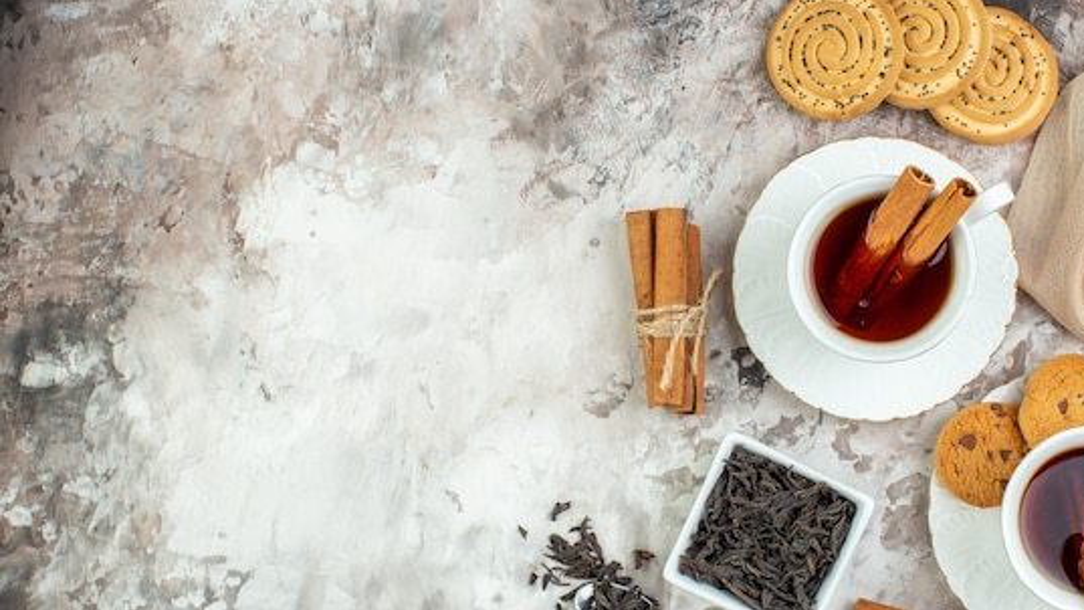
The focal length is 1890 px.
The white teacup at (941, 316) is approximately nine centimetres in width.
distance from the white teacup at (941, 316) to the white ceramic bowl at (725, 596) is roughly seventeen centimetres
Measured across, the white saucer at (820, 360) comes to fourteen centimetres.
